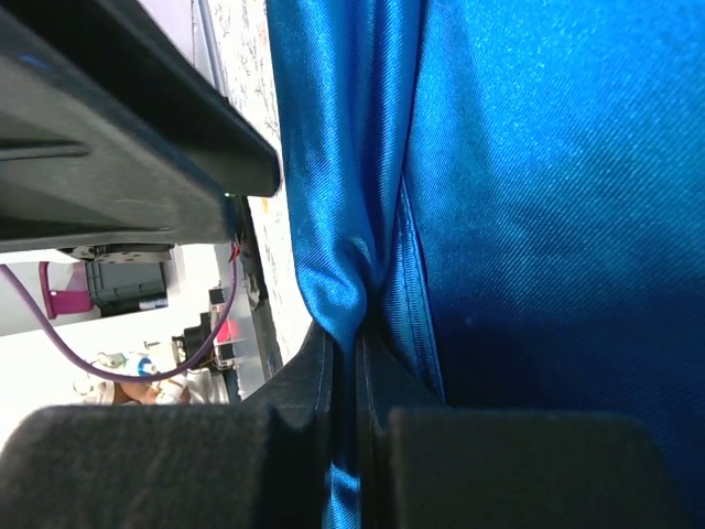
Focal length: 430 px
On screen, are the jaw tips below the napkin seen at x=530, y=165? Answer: Yes.
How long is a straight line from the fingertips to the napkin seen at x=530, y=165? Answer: I estimate 0.088 metres.
